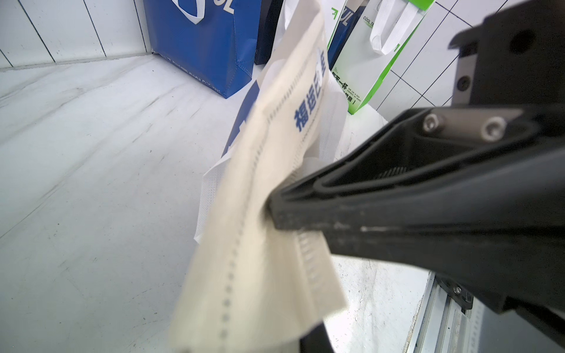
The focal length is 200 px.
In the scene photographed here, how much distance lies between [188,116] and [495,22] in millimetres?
404

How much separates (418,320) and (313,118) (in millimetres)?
365

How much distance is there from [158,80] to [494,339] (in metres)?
0.759

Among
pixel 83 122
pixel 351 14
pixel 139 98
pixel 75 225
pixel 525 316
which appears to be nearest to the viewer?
pixel 525 316

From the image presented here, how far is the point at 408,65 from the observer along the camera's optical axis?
0.573 meters

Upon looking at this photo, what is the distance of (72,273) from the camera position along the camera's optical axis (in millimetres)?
209

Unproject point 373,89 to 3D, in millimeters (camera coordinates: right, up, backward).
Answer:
(215, 218, -528)

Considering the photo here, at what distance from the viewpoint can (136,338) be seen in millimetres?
200

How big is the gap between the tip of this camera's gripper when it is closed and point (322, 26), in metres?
0.128

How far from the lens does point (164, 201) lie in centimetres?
27.6

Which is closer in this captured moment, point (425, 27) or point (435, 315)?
point (435, 315)

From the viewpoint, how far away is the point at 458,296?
0.354 meters

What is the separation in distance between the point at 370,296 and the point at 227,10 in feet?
1.577

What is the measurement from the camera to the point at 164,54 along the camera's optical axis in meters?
0.411

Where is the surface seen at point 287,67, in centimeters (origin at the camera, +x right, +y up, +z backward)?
(-0.2, 4.6, -8.9)

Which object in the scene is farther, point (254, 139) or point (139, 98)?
point (139, 98)

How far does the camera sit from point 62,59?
34.5cm

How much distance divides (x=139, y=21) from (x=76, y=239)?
0.424 meters

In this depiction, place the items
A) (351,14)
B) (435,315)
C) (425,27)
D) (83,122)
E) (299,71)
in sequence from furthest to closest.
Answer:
(425,27)
(351,14)
(435,315)
(83,122)
(299,71)

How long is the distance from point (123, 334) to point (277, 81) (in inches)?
10.71

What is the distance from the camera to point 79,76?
0.335 m

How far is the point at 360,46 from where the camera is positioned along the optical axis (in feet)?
1.562

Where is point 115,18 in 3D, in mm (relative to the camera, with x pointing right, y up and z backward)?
(-346, 290, -387)

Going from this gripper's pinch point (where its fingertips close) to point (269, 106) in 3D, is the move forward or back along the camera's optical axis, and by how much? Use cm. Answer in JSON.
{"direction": "back", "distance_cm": 1.7}

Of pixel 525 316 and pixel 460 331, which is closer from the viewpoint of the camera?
pixel 525 316

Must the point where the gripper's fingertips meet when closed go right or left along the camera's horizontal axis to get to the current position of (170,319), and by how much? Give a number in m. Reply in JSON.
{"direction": "left", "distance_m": 0.134}

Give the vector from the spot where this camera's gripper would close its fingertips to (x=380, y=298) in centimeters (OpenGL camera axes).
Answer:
(13.6, -12.7, -21.7)
